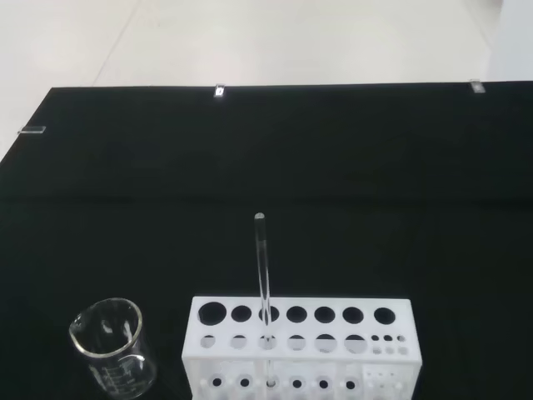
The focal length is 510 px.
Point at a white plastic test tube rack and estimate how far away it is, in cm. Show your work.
Location: (346, 349)
Edges: (183, 348), (419, 348)
Apparent size = 419 - 183 = 236 px
True size ≈ 22.5 cm
Distance = focal length × true size / apparent size = 510 × 22.5 / 236 = 48.6 cm
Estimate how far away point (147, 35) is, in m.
2.896
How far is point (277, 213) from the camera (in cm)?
75.3
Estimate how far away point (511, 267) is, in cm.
66.6
